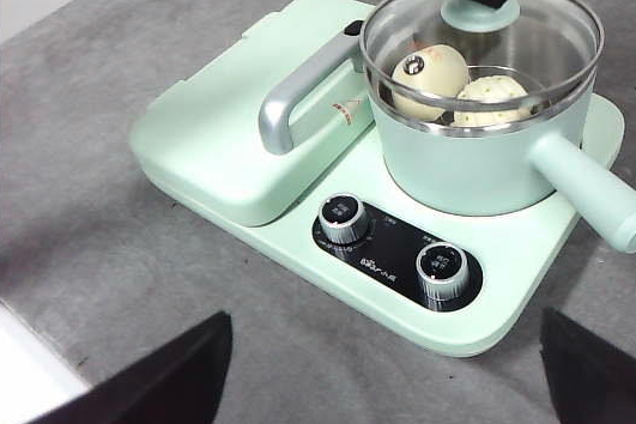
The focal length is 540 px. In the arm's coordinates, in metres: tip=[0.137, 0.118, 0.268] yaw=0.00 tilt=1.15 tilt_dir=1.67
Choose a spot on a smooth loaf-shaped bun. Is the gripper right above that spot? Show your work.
Smooth loaf-shaped bun: at (432, 68)
Spot straight below the gripper: below the image
Gap right in the image ≈ 0.011 m
Gap up in the image ≈ 0.256 m
Image right, in the arm's axes = (cos(yaw), sin(yaw)) = (cos(0.00), sin(0.00)) = (1.000, 0.000)
Image up, in the arm's axes = (-sin(yaw), cos(yaw)) = (0.000, 1.000)
Move = gap right × image right + gap up × image up = 0.011 × (1.000, 0.000) + 0.256 × (0.000, 1.000) = (0.011, 0.256) m
Target = tip + move = (0.137, 0.118) + (0.011, 0.256) = (0.148, 0.374) m
Length of the move = √(0.011² + 0.256²) = 0.256 m
Lined up (within 0.02 m)? 0.256 ≥ 0.02, so no
